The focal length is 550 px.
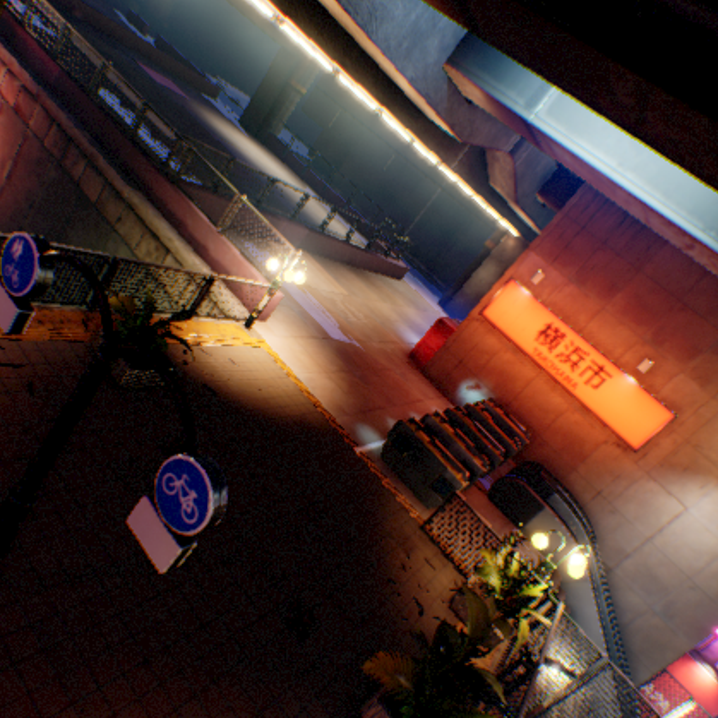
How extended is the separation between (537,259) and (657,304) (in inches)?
156

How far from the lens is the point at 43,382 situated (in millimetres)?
7971

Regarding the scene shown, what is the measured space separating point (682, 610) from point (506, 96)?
624 inches

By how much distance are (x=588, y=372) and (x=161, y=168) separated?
1485 centimetres

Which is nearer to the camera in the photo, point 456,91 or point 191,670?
point 191,670

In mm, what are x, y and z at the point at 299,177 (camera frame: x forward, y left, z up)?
(40327, 4442, 13269)

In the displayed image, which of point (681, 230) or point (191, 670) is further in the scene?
point (681, 230)

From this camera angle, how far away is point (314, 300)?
19.5 m

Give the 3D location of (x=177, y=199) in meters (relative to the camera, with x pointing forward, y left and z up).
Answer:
(16.04, 5.35, 4.67)

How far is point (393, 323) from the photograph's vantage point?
24.2 m

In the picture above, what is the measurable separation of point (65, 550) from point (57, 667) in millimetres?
1336

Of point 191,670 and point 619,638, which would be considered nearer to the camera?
point 191,670

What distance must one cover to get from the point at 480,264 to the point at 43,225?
2375 cm

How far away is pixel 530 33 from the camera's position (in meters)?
7.06

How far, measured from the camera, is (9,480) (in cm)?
638

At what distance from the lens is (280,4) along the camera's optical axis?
10.4 m

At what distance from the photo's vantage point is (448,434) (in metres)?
14.2

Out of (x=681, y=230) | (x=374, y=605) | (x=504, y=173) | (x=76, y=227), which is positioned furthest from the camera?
(x=504, y=173)

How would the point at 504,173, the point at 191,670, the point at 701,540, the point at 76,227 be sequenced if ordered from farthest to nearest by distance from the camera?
the point at 504,173 > the point at 76,227 > the point at 701,540 > the point at 191,670

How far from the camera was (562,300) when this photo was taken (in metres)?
18.7

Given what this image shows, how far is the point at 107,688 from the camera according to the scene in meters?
5.30

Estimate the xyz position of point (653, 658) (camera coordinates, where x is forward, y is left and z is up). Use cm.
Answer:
(1740, -928, -947)

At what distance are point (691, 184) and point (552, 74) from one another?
4334mm
